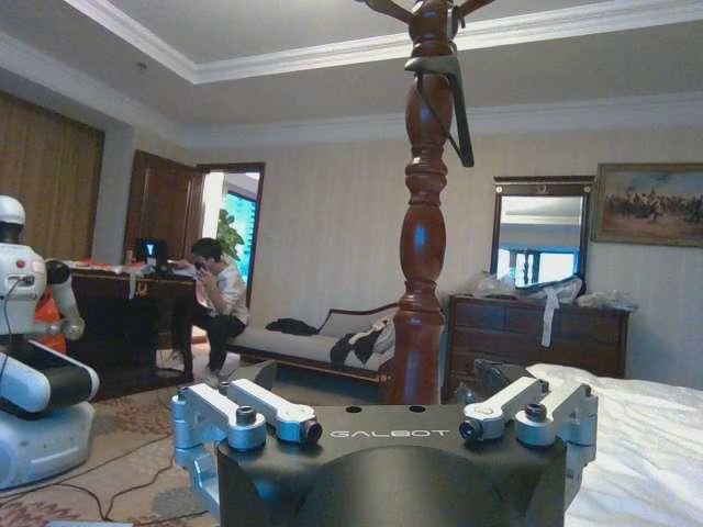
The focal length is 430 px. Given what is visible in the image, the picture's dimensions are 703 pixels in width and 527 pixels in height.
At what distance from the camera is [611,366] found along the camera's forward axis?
2.80m

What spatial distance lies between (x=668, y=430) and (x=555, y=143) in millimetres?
3050

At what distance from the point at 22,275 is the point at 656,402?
238.0cm

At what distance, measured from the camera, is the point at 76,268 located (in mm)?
2482

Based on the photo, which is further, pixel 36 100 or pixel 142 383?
pixel 36 100

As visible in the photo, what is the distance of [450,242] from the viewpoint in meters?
3.75

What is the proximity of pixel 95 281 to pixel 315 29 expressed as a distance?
2209mm

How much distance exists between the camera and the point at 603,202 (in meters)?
3.30

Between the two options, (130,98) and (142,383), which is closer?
(142,383)

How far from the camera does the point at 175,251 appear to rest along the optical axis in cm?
463.8

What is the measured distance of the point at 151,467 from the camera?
187.4 centimetres

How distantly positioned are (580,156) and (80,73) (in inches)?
167.78

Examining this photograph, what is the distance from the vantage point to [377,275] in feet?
13.09

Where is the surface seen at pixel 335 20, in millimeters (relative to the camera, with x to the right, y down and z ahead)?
(-114, -1666, 2872)

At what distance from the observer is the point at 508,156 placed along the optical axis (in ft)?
11.86

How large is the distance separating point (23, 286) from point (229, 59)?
2497 mm

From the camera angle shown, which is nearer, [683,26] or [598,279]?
[683,26]

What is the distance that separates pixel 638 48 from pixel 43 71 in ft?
14.33

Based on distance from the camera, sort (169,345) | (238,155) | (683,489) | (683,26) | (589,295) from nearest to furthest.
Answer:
(683,489), (683,26), (589,295), (169,345), (238,155)

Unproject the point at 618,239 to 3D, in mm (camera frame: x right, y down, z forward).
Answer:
(2011, -223, 3241)

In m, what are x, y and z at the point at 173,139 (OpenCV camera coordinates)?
(-1.987, -1.433, 4.764)

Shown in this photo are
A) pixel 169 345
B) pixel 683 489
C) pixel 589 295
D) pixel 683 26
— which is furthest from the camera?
pixel 169 345

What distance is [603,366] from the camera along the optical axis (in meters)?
2.81
